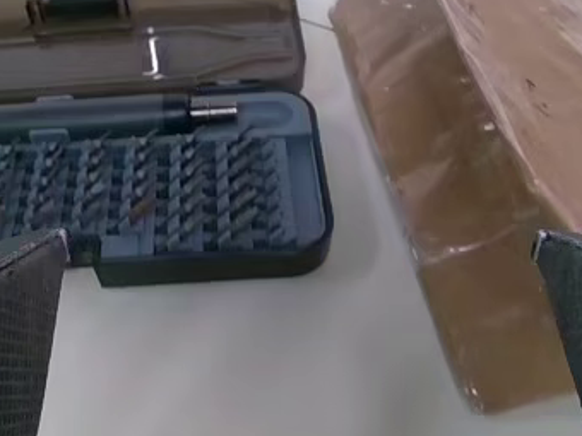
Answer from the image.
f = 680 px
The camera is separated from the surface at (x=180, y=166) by 23.7 centimetres.
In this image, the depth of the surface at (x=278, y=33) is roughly 30.8 centimetres.
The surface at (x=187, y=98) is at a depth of 26.0 centimetres.
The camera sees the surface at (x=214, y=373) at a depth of 20.7 centimetres.
